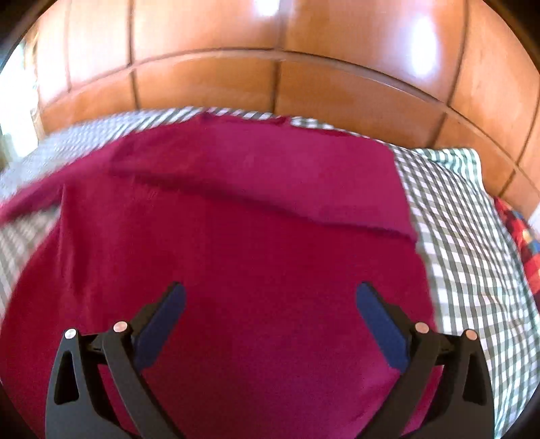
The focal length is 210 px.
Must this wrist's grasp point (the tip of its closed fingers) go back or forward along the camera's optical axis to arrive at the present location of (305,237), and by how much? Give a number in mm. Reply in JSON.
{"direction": "forward", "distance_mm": 32}

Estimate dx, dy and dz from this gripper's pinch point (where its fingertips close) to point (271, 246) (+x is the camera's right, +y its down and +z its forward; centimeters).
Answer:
(0.3, -2.0, 2.6)

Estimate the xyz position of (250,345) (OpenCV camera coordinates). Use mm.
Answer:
(-10, 75, 112)

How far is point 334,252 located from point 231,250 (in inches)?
3.15

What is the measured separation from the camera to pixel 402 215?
7.08 inches

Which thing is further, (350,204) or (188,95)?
(188,95)

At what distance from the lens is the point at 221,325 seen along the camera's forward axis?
0.119 m

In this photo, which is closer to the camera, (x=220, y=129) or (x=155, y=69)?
(x=220, y=129)

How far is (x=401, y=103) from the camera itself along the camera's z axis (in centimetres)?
30.7

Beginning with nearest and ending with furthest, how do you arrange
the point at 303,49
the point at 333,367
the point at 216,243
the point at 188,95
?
1. the point at 333,367
2. the point at 216,243
3. the point at 303,49
4. the point at 188,95

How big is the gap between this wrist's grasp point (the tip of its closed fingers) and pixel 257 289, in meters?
0.012

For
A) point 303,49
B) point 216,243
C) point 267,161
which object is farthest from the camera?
point 303,49

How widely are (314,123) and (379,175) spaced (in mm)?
190

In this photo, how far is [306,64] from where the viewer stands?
30.8 cm

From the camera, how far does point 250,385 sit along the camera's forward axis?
9.6 centimetres

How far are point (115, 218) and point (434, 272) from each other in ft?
1.062

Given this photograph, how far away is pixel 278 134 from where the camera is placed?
0.246 meters

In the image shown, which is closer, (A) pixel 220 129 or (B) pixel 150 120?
(A) pixel 220 129

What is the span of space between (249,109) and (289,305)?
16.33 inches

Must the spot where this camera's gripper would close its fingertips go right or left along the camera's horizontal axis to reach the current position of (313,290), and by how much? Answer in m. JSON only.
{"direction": "right", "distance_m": 0.031}

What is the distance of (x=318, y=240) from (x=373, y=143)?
19.5 cm

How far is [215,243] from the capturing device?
0.154 meters

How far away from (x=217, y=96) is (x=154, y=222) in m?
0.366

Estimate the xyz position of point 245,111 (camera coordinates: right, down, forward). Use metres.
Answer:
(-0.042, -0.228, 0.368)

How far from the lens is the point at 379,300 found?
0.078 metres

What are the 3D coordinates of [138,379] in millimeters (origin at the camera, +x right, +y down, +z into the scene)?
(-37, 44, 38)

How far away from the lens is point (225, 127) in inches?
10.01
